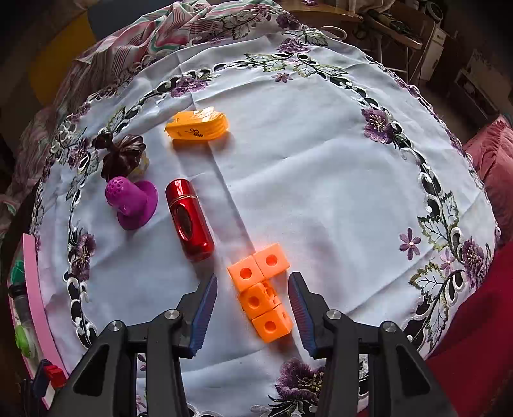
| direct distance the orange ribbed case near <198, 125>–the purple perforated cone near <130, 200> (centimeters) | 10.1 |
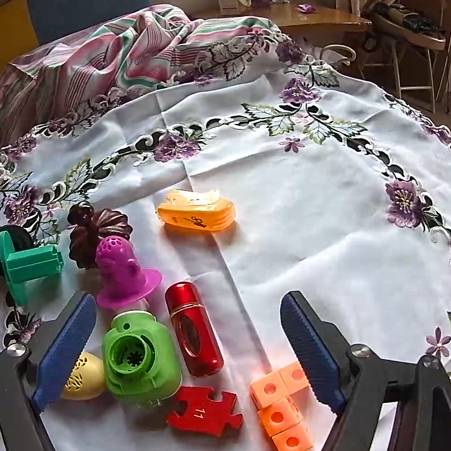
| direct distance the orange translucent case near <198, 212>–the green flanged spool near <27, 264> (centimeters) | 17.0 |
